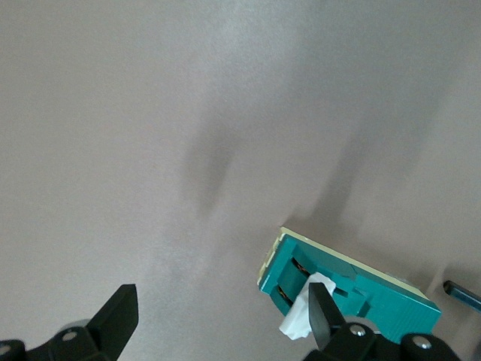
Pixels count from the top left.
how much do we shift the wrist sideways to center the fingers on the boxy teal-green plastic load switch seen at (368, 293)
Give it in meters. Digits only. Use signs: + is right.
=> 0.094
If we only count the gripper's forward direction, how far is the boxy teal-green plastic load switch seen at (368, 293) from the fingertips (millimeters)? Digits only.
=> 24
